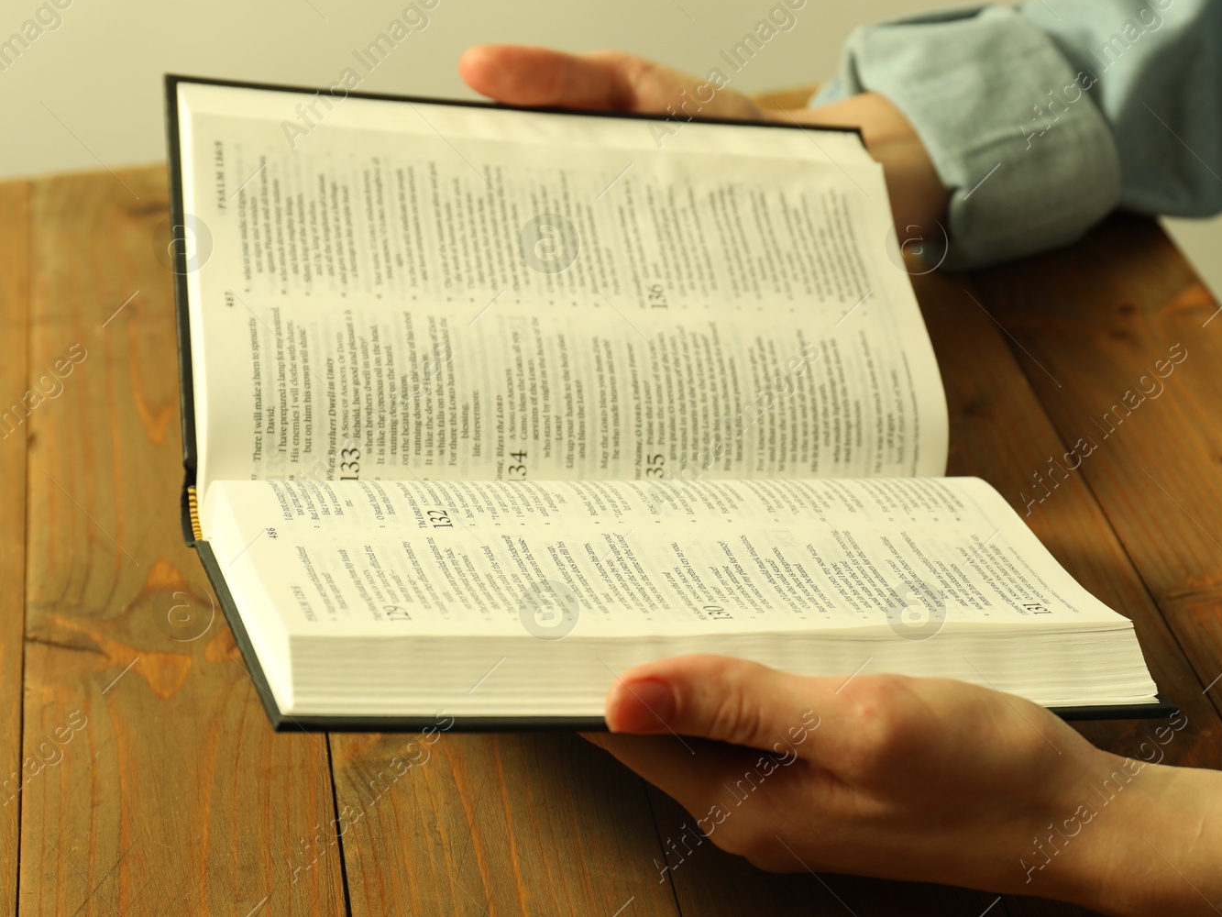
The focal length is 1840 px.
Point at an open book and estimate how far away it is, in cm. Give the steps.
Location: (578, 414)
Opposite edges: (182, 290), (1128, 627)
Apparent size = √((1128 − 182)² + (627 − 290)²) = 1004 px
Physical size ≈ 24.6 cm
Distance from the camera = focal length × physical size / apparent size = 1840 × 24.6 / 1004 = 45.1 cm
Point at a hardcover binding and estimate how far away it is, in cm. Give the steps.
Location: (192, 449)
Opposite edges: (178, 295), (1168, 713)
Apparent size = √((1168 − 178)² + (713 − 295)²) = 1075 px
Physical size ≈ 24.1 cm
Distance from the camera = focal length × physical size / apparent size = 1840 × 24.1 / 1075 = 41.3 cm
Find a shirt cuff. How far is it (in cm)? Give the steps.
Location: (992, 127)
Opposite edges: (889, 24), (1092, 224)
Apparent size = √((1092 − 889)² + (224 − 24)²) = 285 px
Physical size ≈ 8.8 cm
Distance from the camera = focal length × physical size / apparent size = 1840 × 8.8 / 285 = 56.8 cm
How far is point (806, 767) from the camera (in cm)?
39.4
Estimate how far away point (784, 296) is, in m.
0.499
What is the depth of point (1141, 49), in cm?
57.2
